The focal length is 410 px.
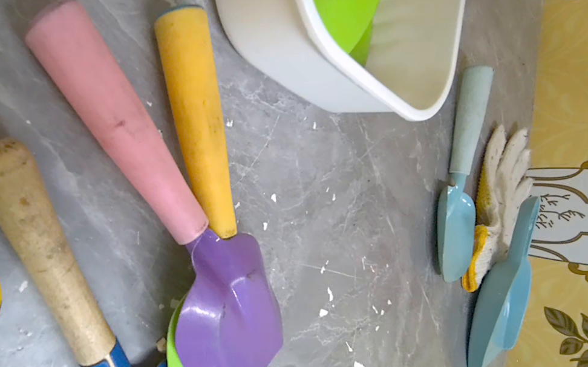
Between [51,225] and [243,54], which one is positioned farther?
[243,54]

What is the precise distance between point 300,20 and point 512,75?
51.3 centimetres

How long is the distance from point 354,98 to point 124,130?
13.2cm

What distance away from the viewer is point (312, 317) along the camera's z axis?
0.970ft

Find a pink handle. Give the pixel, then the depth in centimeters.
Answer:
[135,138], 14.9 centimeters

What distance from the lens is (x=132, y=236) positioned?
0.181m

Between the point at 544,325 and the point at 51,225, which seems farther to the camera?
the point at 544,325

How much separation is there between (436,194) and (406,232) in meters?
0.067

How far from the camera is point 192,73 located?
0.178 m

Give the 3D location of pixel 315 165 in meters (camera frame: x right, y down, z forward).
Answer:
(0.011, -0.011, 0.294)

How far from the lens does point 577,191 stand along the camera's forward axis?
0.705 metres

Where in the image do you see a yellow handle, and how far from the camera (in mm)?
(195, 113), 180 mm

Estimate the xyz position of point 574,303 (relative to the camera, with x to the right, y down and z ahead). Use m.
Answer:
(0.372, 0.160, 0.687)

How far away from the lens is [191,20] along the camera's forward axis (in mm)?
177

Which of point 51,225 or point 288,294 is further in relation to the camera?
point 288,294

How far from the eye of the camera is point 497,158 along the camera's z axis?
0.558 metres

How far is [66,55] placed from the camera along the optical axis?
0.436 ft

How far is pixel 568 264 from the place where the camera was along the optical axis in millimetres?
697

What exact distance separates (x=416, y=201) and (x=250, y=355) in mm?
252
